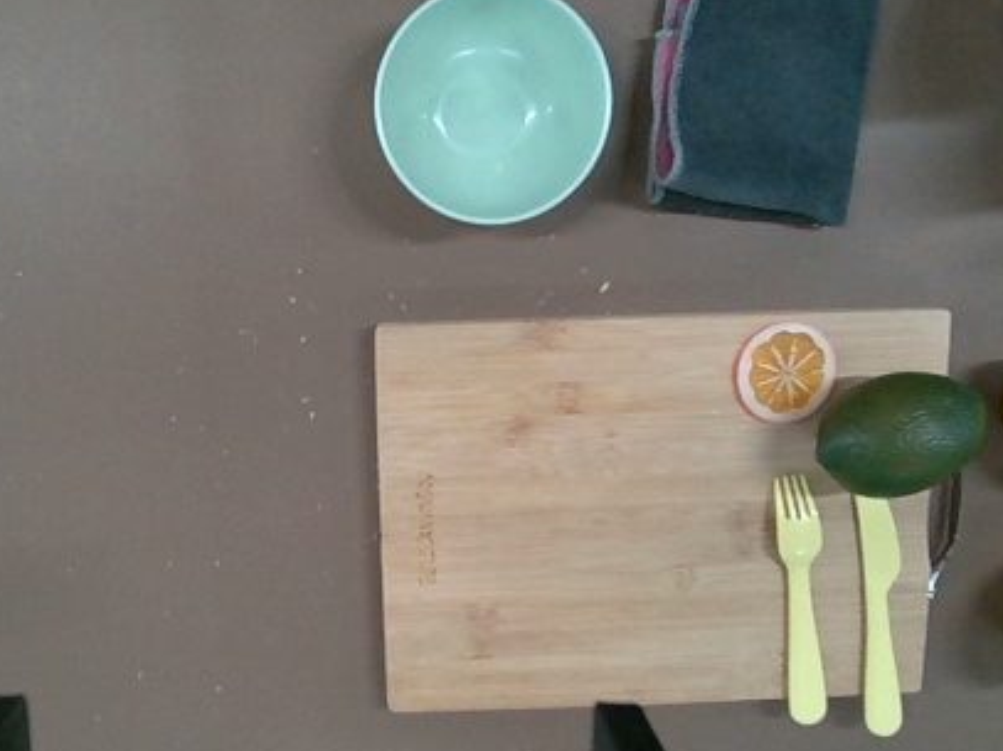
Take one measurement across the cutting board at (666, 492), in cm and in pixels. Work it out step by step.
Real size ~ 23.5 cm
Endpoints: (661, 315), (673, 699)
Apparent size = sqrt((673 - 661)**2 + (699 - 315)**2) = 384 px
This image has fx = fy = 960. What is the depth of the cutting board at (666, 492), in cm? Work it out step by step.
Depth = focal length * real size / apparent size = 960 * 23.5 / 384 = 58.8 cm
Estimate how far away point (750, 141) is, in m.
0.507
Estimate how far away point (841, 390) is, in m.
0.542
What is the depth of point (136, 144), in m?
0.534
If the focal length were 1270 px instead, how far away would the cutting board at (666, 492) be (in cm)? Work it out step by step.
Depth = focal length * real size / apparent size = 1270 * 23.5 / 384 = 77.7 cm
